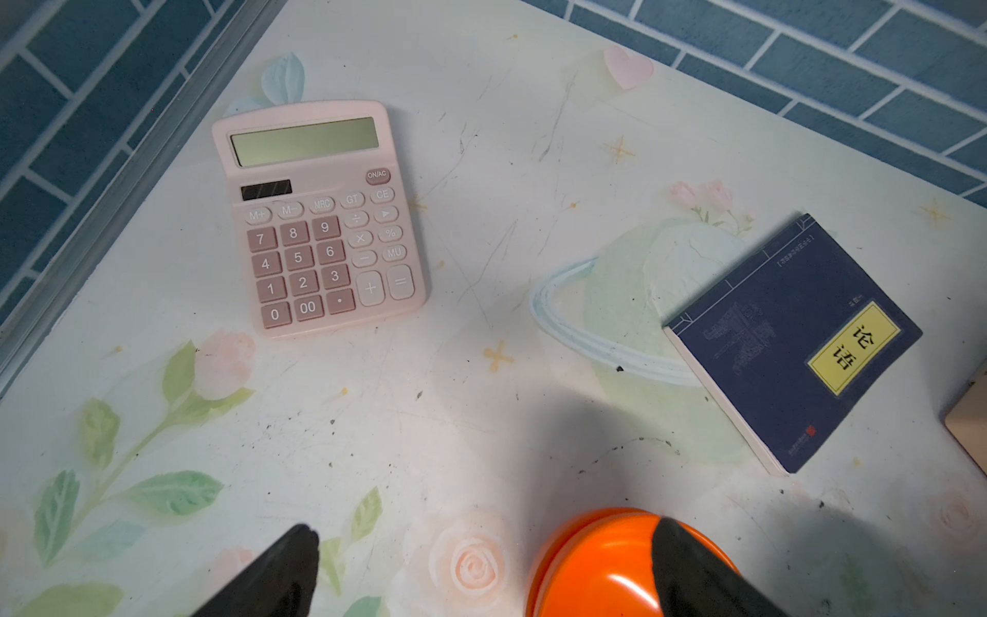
Measured at the fingertips, my distance to the calculator seen at <321, 214> is 0.22 metres.
